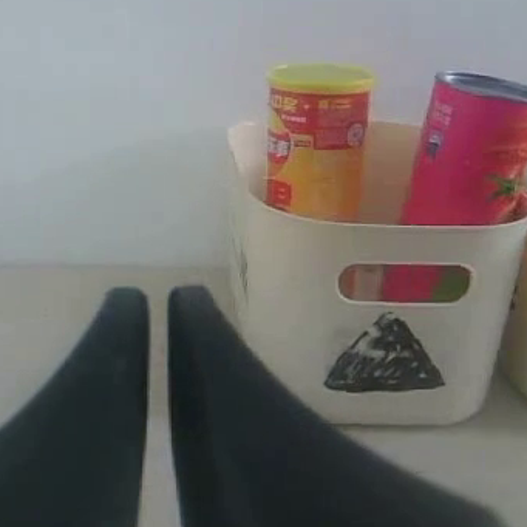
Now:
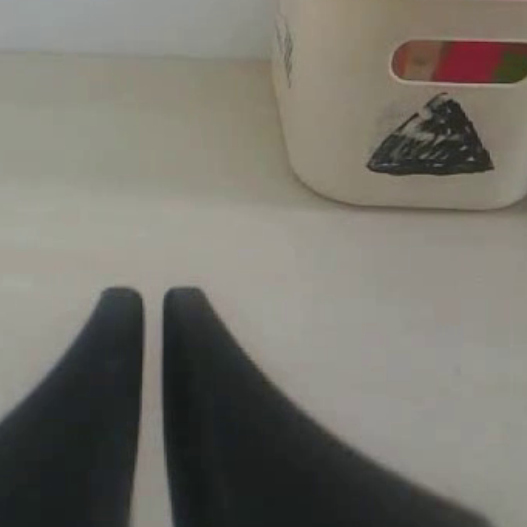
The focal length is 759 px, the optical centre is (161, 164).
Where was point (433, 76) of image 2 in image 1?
[378, 296]
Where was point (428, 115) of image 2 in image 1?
[377, 332]
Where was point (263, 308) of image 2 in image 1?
out of view
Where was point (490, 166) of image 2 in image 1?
[441, 381]
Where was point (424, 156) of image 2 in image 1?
[378, 373]
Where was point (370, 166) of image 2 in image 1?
[327, 383]
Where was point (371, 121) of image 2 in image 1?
[324, 339]
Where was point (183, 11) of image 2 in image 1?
[143, 224]
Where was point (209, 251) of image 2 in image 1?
hidden
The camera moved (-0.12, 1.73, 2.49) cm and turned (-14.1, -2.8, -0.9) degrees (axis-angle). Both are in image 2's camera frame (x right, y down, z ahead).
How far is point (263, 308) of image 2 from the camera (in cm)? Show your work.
Same point in image 1: out of view, so can't triangulate
Estimated depth ≈ 40.7 cm
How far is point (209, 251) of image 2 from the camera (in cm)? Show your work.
Same point in image 1: hidden, so can't triangulate
Estimated depth ≈ 45.0 cm
